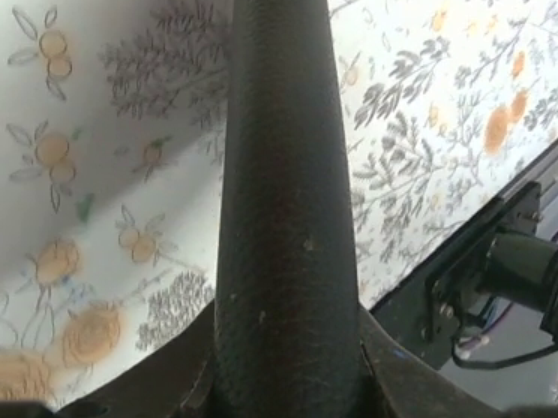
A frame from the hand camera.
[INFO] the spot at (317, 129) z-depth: 11 cm
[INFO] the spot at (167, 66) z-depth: 24 cm
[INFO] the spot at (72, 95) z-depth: 22 cm
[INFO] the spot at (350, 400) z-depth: 8 cm
